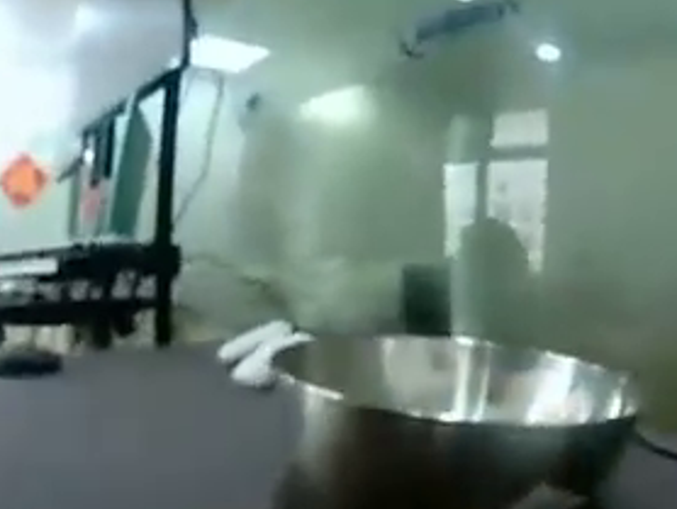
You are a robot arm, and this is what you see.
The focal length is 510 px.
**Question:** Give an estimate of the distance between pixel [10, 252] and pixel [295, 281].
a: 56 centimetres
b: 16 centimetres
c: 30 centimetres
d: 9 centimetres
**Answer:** a

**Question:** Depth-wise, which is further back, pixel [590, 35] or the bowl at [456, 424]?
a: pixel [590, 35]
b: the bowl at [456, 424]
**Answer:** a

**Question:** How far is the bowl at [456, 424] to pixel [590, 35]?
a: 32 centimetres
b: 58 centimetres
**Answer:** b

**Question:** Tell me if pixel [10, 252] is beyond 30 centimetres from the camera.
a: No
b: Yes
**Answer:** b

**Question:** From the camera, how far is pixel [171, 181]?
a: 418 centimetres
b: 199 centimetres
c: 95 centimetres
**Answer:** c

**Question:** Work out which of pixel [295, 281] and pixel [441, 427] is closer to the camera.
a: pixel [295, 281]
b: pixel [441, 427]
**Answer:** b

